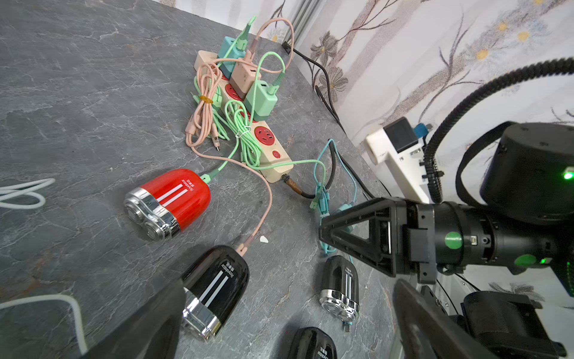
Input: Are the fingertips left or right of the black electric shaver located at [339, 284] from this viewpoint?
Output: left
Input: Along the camera's axes, how far is it from the power strip located at [273, 155] to the black electric shaver located at [339, 284] in each of left/right, up/down and forward/back? Answer in centimetres. Count right and down and forward as positive.
Output: +9.0, +16.4, -5.8
